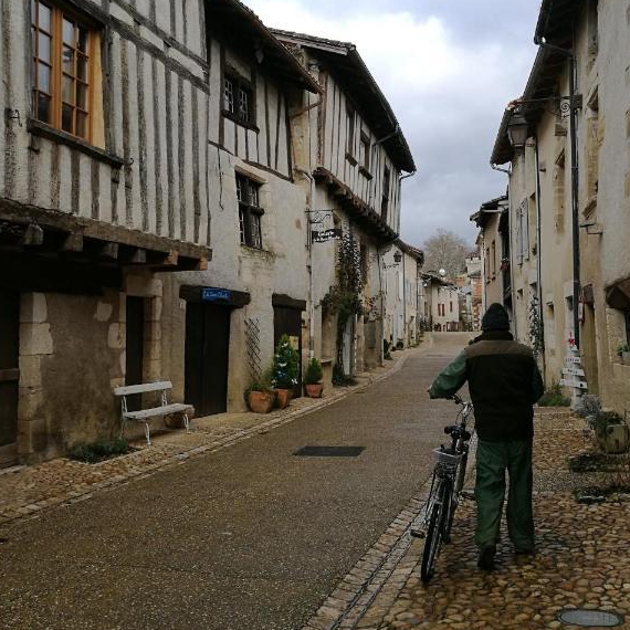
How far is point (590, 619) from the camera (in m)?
3.316
